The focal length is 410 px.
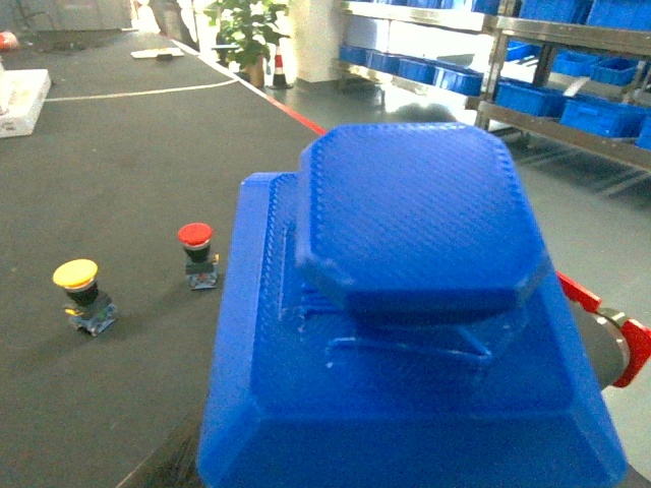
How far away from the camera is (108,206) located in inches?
27.39

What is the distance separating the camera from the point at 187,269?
493 mm

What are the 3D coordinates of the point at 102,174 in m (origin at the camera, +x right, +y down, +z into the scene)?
(-0.455, -0.155, 0.801)

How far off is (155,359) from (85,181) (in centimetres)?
51.2

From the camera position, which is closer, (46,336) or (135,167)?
(46,336)

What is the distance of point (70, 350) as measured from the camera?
1.408 ft

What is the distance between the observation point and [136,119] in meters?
1.077

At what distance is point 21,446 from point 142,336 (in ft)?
0.451

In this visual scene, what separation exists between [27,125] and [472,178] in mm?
1205

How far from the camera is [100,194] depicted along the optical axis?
28.77 inches

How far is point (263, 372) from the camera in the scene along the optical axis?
0.060 metres

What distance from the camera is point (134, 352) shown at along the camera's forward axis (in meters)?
0.431

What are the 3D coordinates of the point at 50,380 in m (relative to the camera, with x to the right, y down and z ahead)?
(-0.277, 0.125, 0.399)

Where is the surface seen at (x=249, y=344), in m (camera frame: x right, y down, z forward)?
(-0.013, 0.014, 0.063)

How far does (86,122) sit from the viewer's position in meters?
1.050

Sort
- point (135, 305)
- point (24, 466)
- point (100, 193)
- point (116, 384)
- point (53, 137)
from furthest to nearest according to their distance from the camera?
point (53, 137) → point (100, 193) → point (135, 305) → point (116, 384) → point (24, 466)

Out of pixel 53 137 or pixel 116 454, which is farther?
pixel 53 137

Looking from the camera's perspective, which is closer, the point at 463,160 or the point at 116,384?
the point at 463,160

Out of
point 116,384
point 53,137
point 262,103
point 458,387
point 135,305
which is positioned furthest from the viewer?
point 262,103

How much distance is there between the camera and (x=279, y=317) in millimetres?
66

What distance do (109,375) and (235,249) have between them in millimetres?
410

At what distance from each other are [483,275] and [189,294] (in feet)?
1.631

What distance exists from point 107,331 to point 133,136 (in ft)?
2.205
